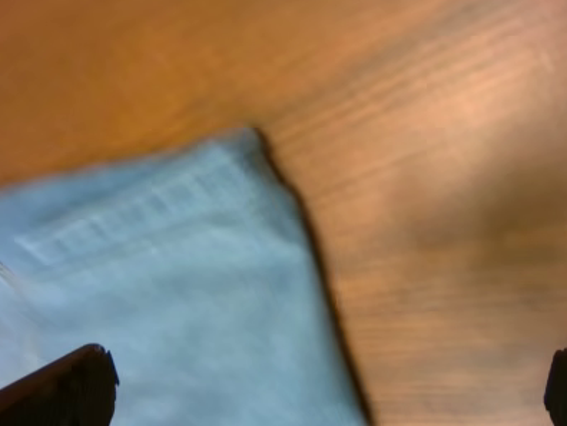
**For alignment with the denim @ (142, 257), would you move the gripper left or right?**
left

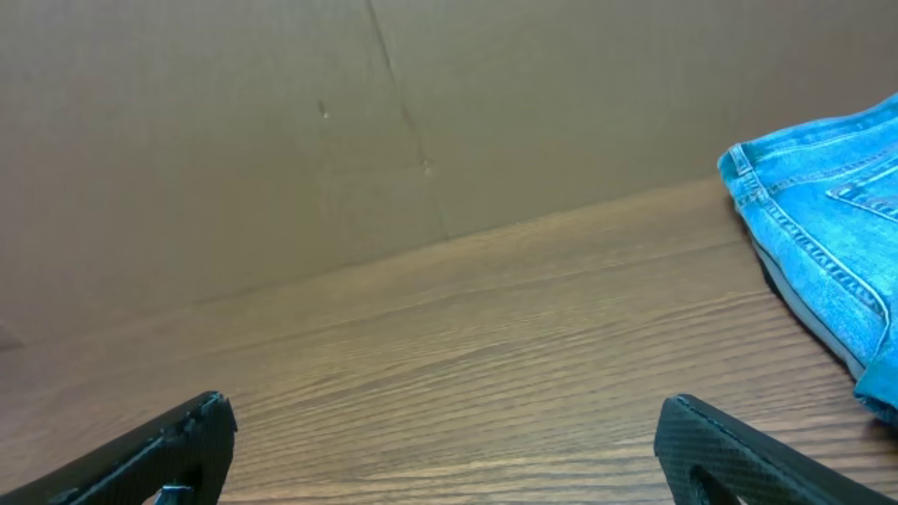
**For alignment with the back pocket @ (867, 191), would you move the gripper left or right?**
right

